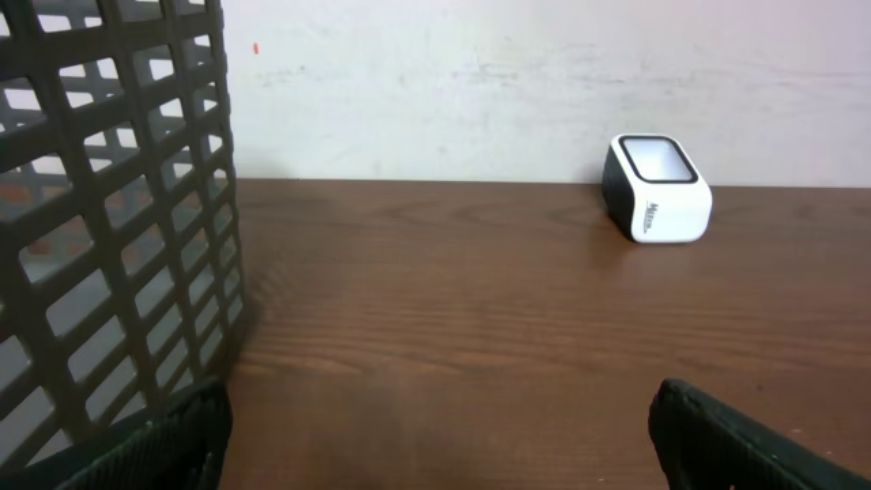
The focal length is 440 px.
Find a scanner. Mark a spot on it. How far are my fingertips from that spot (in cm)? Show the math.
Where the fingertips would meet: pixel (434, 402), depth ≈ 9.5 cm
Scanner: pixel (658, 189), depth ≈ 45.3 cm
Forward = object depth − fingertip depth = 45.3 − 9.5 = 35.8 cm
Right of the fingertips ≈ 22.7 cm
Down from the fingertips ≈ -9.2 cm
Total distance = √(forward² + right² + down²) = √(35.8² + 22.7² + (-9.2)²) = 43.4 cm
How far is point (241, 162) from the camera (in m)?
0.571
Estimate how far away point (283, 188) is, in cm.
58.3
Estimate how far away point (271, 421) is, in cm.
28.5
